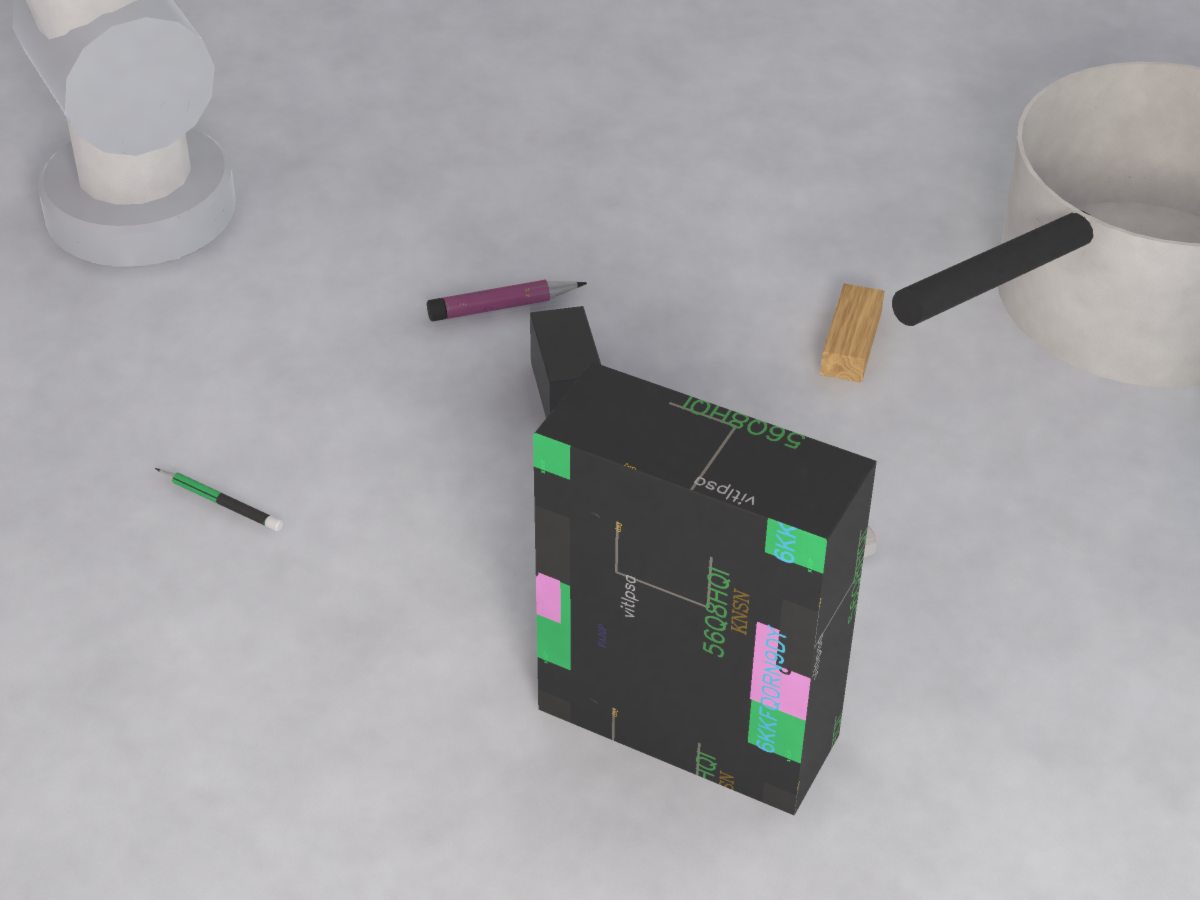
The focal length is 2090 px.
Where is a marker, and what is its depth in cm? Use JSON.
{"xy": [497, 298], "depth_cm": 136.6}
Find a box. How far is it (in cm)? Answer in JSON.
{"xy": [560, 351], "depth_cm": 128.1}
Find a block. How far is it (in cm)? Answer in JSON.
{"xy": [852, 333], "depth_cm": 133.1}
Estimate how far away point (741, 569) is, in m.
0.979
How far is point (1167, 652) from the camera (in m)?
1.164
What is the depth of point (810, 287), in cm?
139.6
